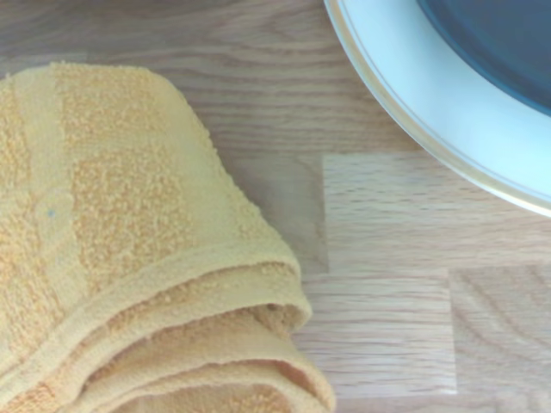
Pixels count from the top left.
Which is the closer of the two, the spot at pixel (139, 170) or the spot at pixel (333, 303)? Tell me briefly.
=> The spot at pixel (139, 170) is in front.
Where along the depth axis is the spot at pixel (432, 221), counting from the camera? Answer in centimetres. Tell me briefly.
=> 22.5 cm or so.
what is distance between the spot at pixel (362, 235) and the spot at pixel (116, 62)
Answer in centimetres. Tell me briefly.
=> approx 13.1 cm
Give me the range from the camera to the spot at pixel (228, 47). Answer in centimetres. Tell me briefly.
=> It's about 22.7 cm away.
Camera-to-spot at pixel (362, 235) range? Answer in centimetres. Tell me briefly.
=> Its depth is about 22.5 cm.
So how far is the spot at pixel (432, 221) from the spot at pixel (228, 47)? Answer in centimetres. Tell me briefly.
=> My estimate is 11.7 cm.
Estimate how far from the lens the spot at pixel (116, 62) is. Answer in centimetres. Tell me briefly.
=> Around 22.7 cm.
